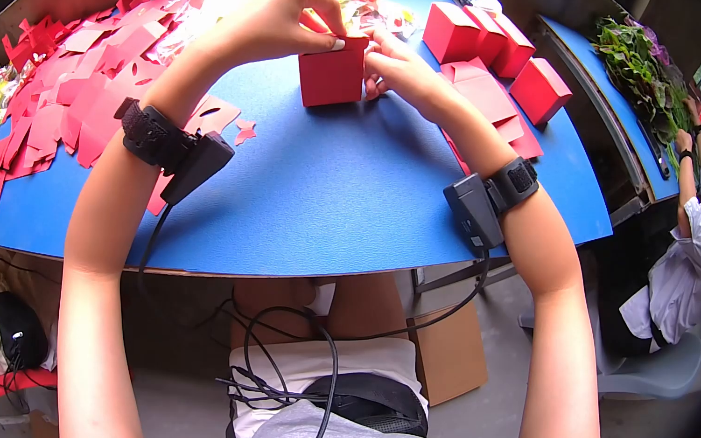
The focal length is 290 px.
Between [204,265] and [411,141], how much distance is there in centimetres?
24.6

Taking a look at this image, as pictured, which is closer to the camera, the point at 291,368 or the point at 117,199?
the point at 117,199

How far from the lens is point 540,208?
0.226 meters

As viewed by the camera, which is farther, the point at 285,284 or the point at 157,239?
the point at 285,284

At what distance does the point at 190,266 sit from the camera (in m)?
0.232

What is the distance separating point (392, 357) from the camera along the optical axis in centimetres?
50.4

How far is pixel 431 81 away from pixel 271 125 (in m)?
0.172

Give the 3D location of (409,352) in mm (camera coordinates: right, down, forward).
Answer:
(128, 279, 547)

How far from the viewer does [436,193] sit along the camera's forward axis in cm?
28.3

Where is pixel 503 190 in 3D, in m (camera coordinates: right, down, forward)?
(0.143, -0.023, 0.240)

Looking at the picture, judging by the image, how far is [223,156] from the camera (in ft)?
0.691

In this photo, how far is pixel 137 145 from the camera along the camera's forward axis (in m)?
0.155

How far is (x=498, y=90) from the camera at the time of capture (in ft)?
1.011

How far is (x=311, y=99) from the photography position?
0.952ft

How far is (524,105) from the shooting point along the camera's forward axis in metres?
0.335

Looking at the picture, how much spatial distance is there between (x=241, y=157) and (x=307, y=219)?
0.095 m

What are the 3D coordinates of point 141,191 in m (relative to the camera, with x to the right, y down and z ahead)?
(-0.163, -0.018, 0.182)

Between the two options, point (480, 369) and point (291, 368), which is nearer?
point (291, 368)

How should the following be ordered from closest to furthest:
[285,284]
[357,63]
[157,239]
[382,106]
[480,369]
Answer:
[157,239] < [357,63] < [382,106] < [285,284] < [480,369]

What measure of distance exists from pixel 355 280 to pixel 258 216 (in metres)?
0.353

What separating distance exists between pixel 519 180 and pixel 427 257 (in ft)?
0.363

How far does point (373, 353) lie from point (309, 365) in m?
0.119

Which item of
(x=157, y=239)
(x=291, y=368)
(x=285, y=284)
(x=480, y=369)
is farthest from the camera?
(x=480, y=369)
